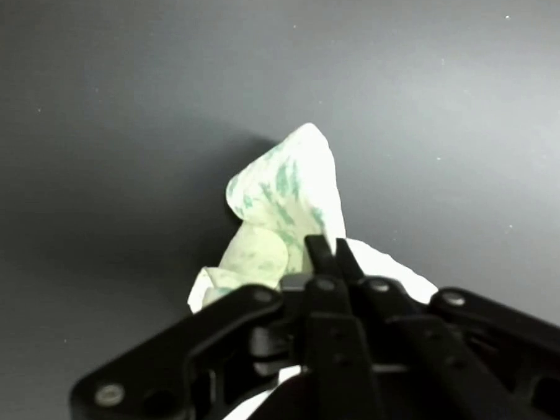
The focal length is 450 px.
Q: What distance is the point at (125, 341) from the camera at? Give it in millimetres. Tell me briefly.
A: That's 306 mm.
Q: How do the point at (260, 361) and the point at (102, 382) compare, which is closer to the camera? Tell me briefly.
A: The nearer one is the point at (102, 382).
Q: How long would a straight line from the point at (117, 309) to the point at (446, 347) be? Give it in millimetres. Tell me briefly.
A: Roughly 255 mm.
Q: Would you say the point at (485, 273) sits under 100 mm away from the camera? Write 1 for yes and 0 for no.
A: 0
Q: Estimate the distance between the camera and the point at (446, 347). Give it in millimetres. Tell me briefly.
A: Around 96 mm.
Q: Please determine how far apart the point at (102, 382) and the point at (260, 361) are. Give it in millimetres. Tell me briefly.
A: It's about 48 mm.
